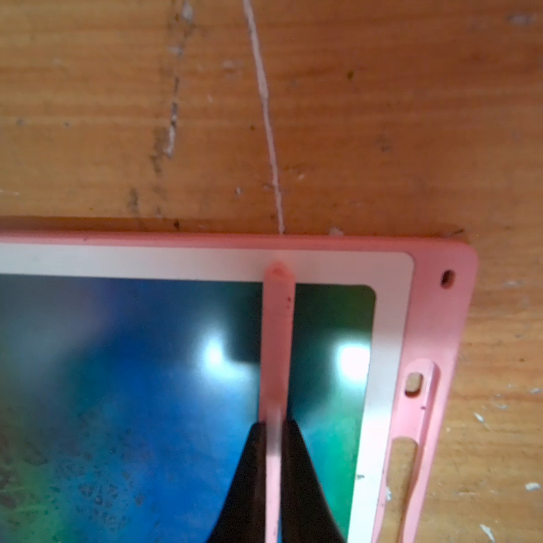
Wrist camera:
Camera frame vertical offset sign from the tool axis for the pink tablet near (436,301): up
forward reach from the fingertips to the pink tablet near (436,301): 9 millimetres
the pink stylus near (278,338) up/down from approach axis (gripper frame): up by 31 millimetres
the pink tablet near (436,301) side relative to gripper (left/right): right
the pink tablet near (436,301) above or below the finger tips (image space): above
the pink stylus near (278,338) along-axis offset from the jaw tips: 8 millimetres
